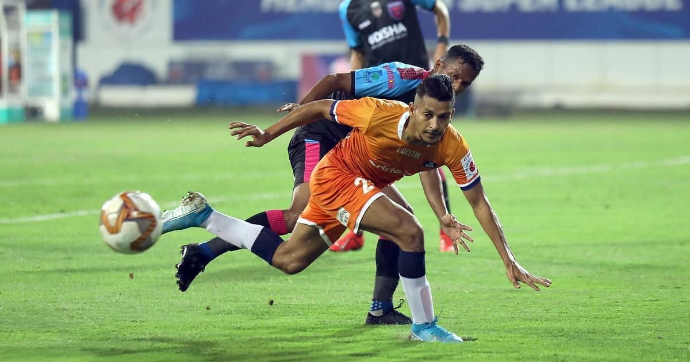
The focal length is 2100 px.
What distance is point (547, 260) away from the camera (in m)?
16.3

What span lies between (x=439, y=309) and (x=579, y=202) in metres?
11.2

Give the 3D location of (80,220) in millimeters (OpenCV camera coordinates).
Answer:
(-2538, 378, 20172)

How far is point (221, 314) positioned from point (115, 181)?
1487 centimetres

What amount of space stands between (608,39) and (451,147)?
66.0 m

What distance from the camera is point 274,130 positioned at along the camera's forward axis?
1146cm

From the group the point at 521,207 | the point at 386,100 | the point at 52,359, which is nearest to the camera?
the point at 52,359

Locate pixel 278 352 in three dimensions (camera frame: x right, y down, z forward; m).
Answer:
(-0.32, 0.83, 10.21)

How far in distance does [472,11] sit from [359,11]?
61.5m

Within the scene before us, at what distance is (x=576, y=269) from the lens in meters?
15.5

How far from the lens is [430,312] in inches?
424

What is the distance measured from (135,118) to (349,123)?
50.1m

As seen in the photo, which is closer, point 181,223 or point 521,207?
point 181,223

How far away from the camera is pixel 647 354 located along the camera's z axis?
33.2 ft

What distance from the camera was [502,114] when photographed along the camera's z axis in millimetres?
63875

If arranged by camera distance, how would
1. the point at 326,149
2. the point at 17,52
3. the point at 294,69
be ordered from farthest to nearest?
the point at 294,69 > the point at 17,52 > the point at 326,149

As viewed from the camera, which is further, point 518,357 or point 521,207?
point 521,207

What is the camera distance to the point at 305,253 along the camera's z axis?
37.8ft

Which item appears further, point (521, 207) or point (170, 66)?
point (170, 66)

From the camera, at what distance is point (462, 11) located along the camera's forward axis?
7869 cm

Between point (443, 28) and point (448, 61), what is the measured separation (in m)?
5.81

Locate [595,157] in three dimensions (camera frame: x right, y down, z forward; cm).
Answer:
(413, -39, 3475)

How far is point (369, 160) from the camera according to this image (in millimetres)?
11320
